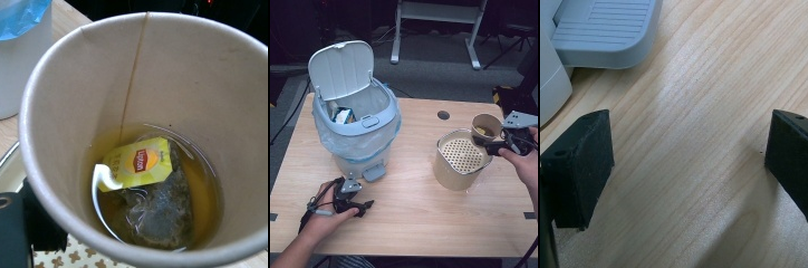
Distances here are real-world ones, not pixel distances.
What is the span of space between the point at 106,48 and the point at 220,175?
84 mm

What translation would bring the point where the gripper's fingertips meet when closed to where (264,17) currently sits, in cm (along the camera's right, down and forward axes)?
(91.3, -83.5, 160.5)

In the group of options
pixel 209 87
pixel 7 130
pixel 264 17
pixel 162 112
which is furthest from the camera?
pixel 264 17

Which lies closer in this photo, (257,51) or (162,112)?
(257,51)

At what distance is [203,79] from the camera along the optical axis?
0.365ft

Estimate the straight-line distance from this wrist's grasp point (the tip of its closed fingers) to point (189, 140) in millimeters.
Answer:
48

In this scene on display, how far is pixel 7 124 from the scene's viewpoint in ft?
1.13

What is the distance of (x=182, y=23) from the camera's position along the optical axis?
95mm

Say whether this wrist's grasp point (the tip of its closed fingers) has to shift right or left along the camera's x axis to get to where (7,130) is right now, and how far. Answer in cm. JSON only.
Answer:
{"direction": "left", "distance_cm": 18.7}

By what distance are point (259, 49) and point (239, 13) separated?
5.802 ft

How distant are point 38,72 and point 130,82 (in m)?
0.06

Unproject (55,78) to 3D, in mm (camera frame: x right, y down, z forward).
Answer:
(-27, -19, 82)

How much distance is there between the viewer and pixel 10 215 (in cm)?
6.2

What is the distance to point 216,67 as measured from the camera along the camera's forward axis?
0.10 m

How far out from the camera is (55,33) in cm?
51.8

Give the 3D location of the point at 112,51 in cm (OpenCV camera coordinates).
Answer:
(-0.9, -3.4, 9.9)

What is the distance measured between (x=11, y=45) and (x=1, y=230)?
0.911ft

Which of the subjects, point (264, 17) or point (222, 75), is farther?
point (264, 17)

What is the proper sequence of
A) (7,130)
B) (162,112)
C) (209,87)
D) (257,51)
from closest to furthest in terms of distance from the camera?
(257,51), (209,87), (162,112), (7,130)

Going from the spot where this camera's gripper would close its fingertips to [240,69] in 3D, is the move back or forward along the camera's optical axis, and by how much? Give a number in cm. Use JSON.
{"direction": "back", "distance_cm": 2.0}

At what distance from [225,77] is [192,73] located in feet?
0.06

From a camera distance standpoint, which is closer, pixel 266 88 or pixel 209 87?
pixel 266 88

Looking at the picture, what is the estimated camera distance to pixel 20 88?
33.1cm

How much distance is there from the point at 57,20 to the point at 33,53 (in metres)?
0.28

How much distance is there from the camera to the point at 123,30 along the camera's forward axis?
9.5 cm

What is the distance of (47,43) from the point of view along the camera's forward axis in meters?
0.35

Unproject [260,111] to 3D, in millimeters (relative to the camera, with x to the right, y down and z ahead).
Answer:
(47, -8, 89)
